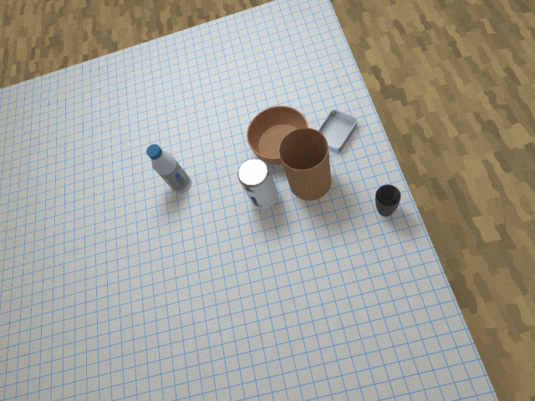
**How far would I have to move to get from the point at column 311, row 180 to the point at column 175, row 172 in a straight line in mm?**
Around 305 mm

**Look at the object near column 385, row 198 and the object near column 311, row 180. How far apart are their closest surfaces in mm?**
Around 104 mm

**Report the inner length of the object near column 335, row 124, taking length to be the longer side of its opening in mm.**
Around 87 mm

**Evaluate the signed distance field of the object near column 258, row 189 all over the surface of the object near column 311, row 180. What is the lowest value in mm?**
Around 28 mm

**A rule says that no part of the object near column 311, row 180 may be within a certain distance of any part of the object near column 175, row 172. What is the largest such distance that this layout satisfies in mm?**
Around 238 mm

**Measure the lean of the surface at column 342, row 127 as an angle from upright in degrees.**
Around 90 degrees

